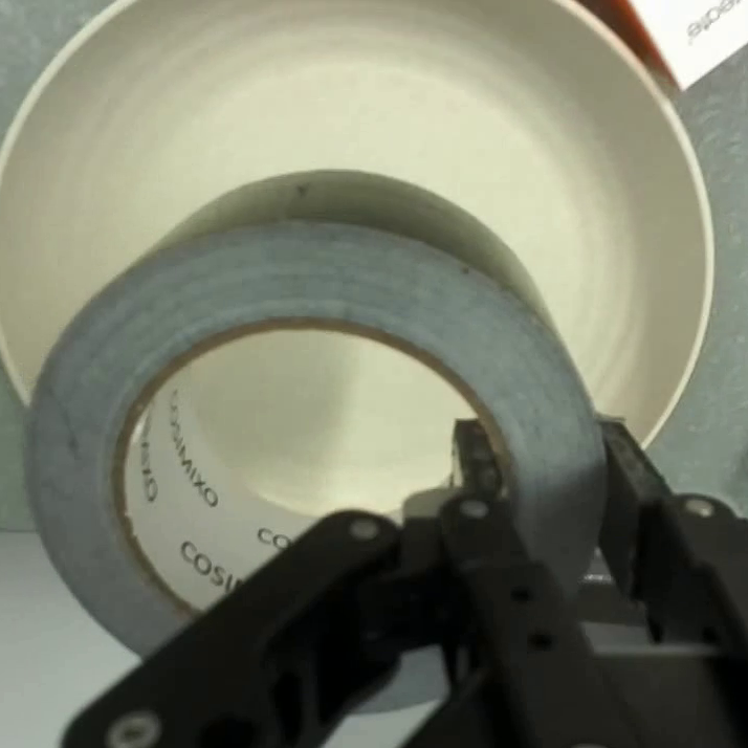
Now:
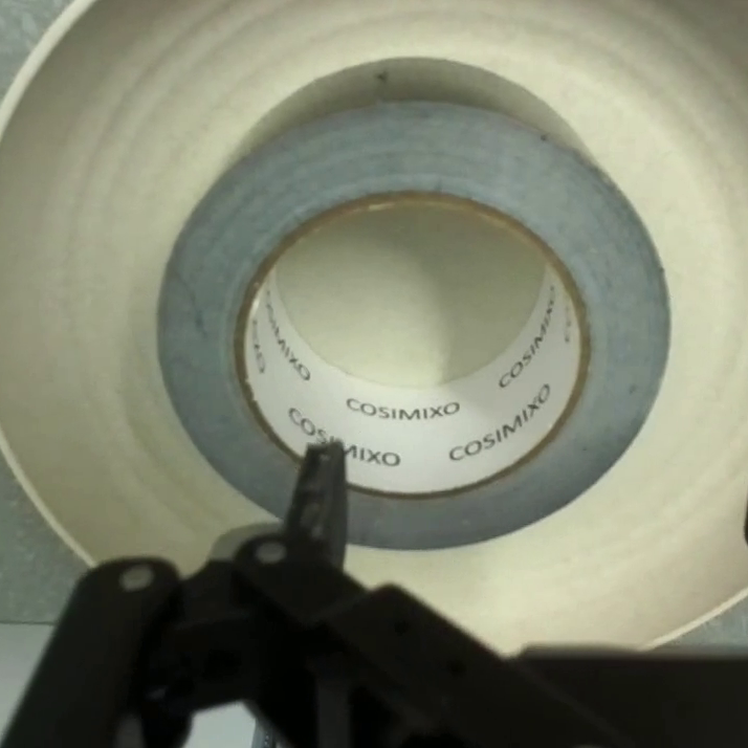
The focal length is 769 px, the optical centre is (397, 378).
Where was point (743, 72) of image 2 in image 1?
[570, 97]
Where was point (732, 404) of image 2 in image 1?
[583, 350]
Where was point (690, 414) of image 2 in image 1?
hidden
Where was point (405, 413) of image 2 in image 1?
moved
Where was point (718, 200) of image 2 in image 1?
[563, 191]
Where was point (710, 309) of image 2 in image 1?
[563, 275]
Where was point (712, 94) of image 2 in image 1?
[551, 112]
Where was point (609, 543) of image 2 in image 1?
hidden
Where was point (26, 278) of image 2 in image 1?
[28, 239]
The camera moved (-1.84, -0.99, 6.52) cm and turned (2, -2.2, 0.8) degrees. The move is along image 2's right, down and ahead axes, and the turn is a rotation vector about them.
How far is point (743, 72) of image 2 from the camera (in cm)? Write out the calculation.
Same point in image 1: (570, 97)
Lens distortion: small
With the camera's turn undone = (570, 97) rotated by (-2, 2.2, -0.8) degrees = (595, 122)
Shift in x = 595 - 743 = -148 px
Pixels from centre = 595 - 397 = 198 px
Depth = (focal length × move right - pixels from centre × move ahead) / shift = (769 × (-1.84) - 198 × 6.52) / (-148) = (-1414.96 - 1290.96) / (-148) = -2705.92 / (-148) = 18.3 cm
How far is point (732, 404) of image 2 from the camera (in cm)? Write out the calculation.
Same point in image 1: (583, 350)
Lens distortion: small
With the camera's turn undone = (583, 350) rotated by (-2, 2.2, -0.8) degrees = (614, 374)
Shift in x = 614 - 732 = -118 px
Pixels from centre = 614 - 397 = 217 px
Depth = (focal length × move right - pixels from centre × move ahead) / shift = (769 × (-1.84) - 217 × 6.52) / (-118) = (-1414.96 - 1414.84) / (-118) = -2829.8 / (-118) = 24.0 cm
